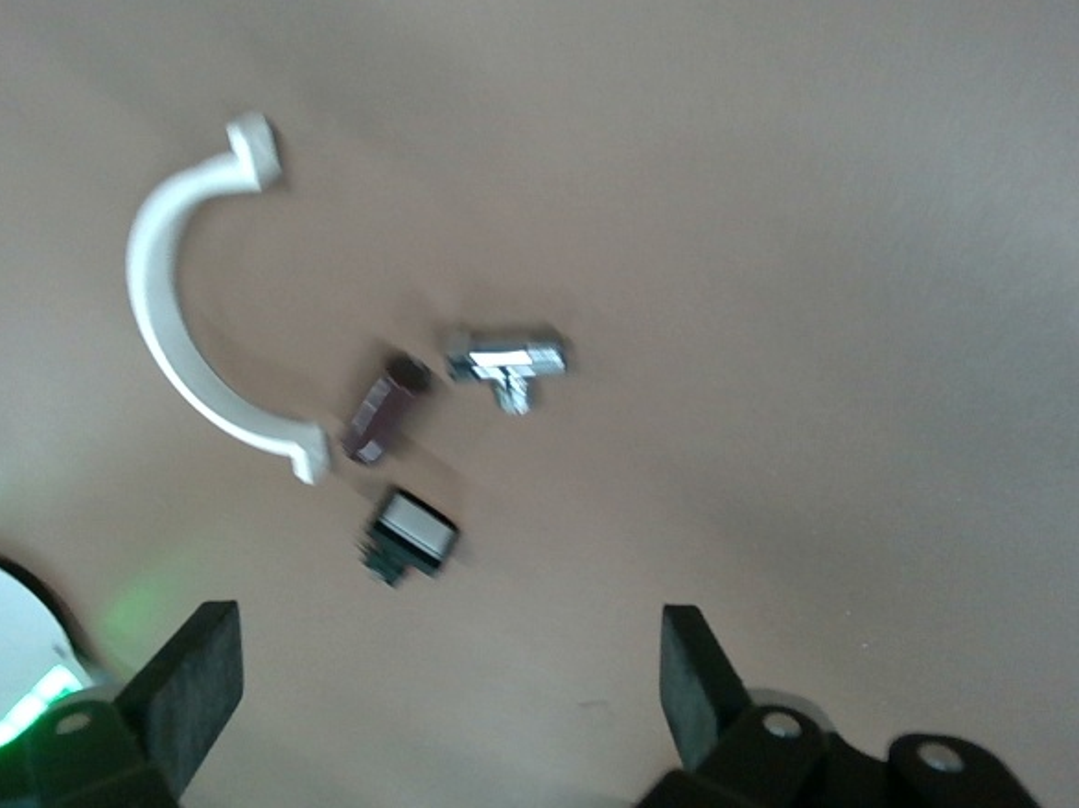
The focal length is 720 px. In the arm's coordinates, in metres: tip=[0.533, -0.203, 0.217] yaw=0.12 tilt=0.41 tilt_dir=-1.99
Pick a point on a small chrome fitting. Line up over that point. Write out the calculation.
Small chrome fitting: at (507, 361)
Spot straight below the gripper: (568, 316)
Offset right in the picture ≈ -0.029 m
Offset up in the picture ≈ -0.020 m
Picture right, in the arm's axes = (cos(yaw), sin(yaw)) = (cos(0.12), sin(0.12)) = (0.993, 0.120)
Picture up, in the arm's axes = (-sin(yaw), cos(yaw)) = (-0.120, 0.993)
Move = offset right * picture right + offset up * picture up = -0.029 * (0.993, 0.120) + (-0.020) * (-0.120, 0.993) = (-0.026, -0.023) m
Goal = tip + move = (0.533, -0.203) + (-0.026, -0.023) = (0.507, -0.226) m
Length of the move = sqrt((-0.026)^2 + (-0.023)^2) = 0.035 m
Already lined up (within 0.02 m)? 0.035 >= 0.02, so no
